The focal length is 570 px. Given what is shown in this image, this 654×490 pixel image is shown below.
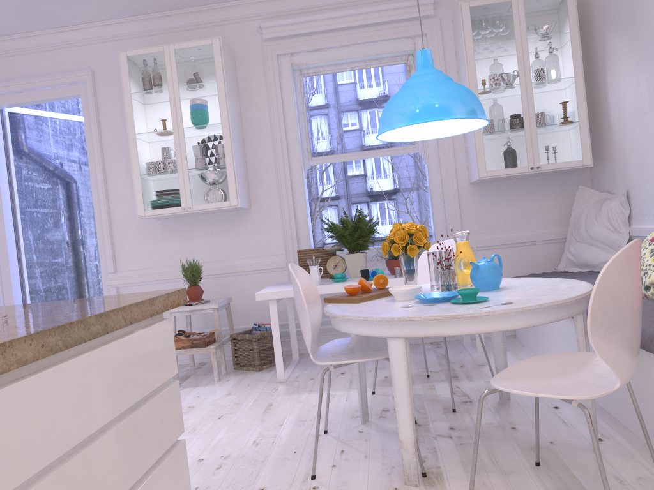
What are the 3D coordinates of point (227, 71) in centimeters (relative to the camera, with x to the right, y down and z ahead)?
(-78, -135, 440)

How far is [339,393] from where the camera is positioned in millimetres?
3379

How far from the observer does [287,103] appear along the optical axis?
4.71 metres

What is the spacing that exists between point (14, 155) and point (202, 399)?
10.6ft

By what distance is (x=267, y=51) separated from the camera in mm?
4676

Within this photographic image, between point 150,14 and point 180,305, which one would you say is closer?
point 180,305

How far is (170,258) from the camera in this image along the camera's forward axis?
4810 mm

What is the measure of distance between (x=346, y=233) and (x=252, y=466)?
1.98 meters

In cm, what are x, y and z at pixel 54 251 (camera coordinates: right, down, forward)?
(-264, 6, 548)

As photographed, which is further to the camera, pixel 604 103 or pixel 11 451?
pixel 604 103

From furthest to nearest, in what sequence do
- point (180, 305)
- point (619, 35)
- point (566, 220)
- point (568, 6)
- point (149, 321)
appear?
1. point (566, 220)
2. point (568, 6)
3. point (619, 35)
4. point (180, 305)
5. point (149, 321)

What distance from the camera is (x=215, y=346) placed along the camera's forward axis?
3.99 m

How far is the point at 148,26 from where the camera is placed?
4758mm

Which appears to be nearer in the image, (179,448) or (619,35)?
(179,448)

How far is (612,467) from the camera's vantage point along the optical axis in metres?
2.04

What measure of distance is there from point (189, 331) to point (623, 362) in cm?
360

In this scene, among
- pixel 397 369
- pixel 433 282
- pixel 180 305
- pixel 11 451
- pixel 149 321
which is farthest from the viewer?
pixel 433 282

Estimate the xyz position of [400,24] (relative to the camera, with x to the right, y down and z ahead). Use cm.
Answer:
(59, -178, 456)

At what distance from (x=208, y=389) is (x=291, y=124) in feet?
7.32

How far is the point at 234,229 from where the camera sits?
4.75 metres

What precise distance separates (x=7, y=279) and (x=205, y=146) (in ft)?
7.43

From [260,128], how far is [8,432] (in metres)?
4.08

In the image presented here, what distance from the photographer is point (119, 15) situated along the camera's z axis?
4.67 metres
